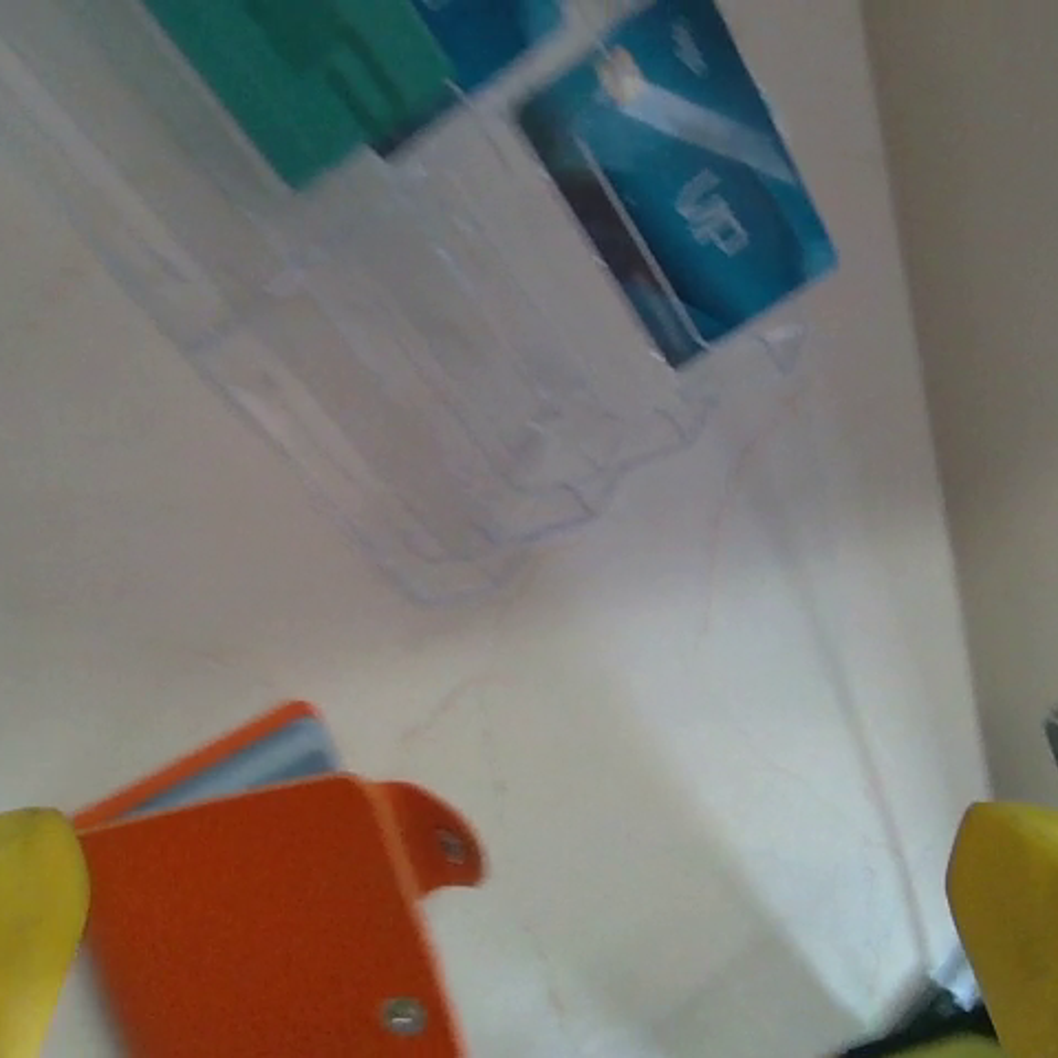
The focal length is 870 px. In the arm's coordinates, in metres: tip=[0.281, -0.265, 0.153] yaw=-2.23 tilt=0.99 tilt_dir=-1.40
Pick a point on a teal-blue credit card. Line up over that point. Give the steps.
Teal-blue credit card: at (688, 186)
Spot straight below the gripper: (68, 787)
Error right in the picture ≈ 0.106 m
Error up in the picture ≈ 0.148 m
Picture right, in the arm's axes = (cos(yaw), sin(yaw)) = (cos(-2.23), sin(-2.23)) = (-0.612, -0.790)
Picture up, in the arm's axes = (-sin(yaw), cos(yaw)) = (0.790, -0.612)
Move = error right · picture right + error up · picture up = 0.106 · (-0.612, -0.790) + 0.148 · (0.790, -0.612) = (0.052, -0.174) m
Goal = tip + move = (0.281, -0.265) + (0.052, -0.174) = (0.333, -0.439) m
Distance to move = √(0.052² + (-0.174)²) = 0.182 m
Lined up to begin with (within 0.02 m)? 0.182 ≥ 0.02, so no
